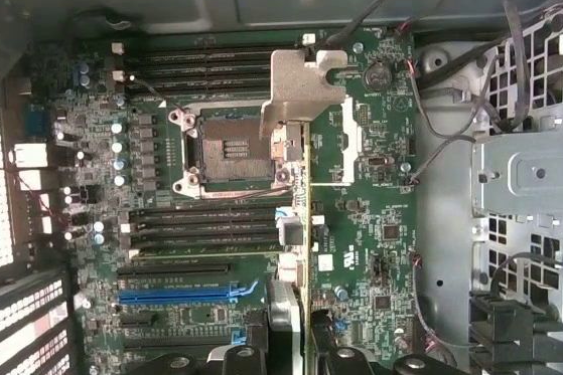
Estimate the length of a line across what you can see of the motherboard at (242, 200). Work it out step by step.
Actual size ≈ 28.3 cm
Endpoints: (58, 216), (412, 187)
Size in pixels = √((412 − 58)² + (216 − 187)²) = 355 px
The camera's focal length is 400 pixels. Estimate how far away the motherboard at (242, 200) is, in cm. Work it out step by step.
Distance = focal length × actual size / size in pixels = 400 × 28.3 / 355 = 31.9 cm
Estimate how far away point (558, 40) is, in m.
0.241
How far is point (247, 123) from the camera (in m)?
0.311
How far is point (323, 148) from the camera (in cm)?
31.5
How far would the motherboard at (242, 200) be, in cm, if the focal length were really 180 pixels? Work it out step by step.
Distance = focal length × actual size / size in pixels = 180 × 28.3 / 355 = 14.3 cm
